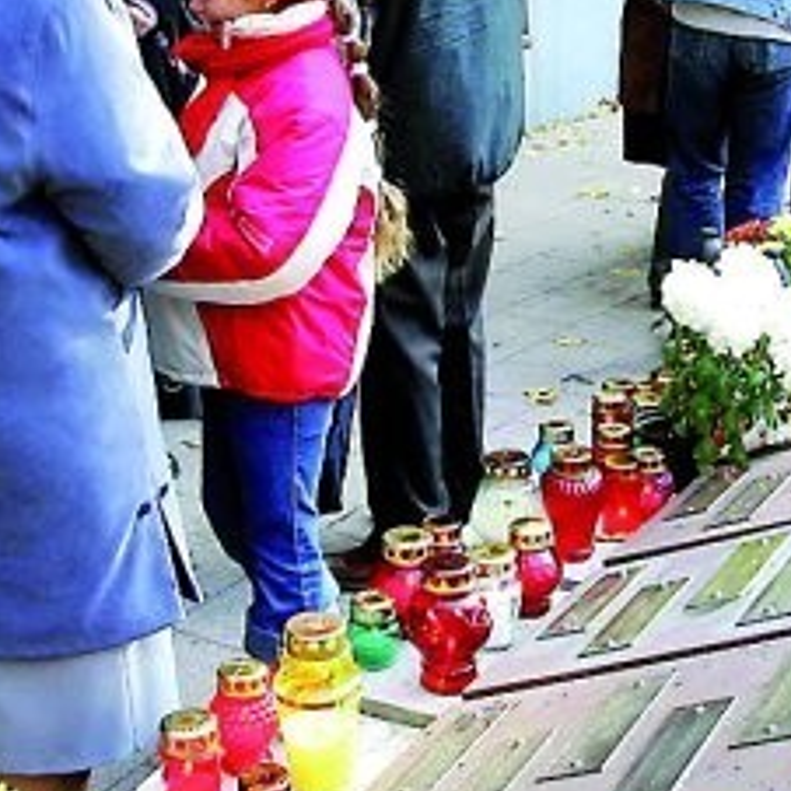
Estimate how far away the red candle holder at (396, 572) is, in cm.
282.6
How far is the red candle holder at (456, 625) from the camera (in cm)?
276.6
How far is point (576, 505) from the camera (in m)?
3.189
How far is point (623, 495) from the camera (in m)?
3.273
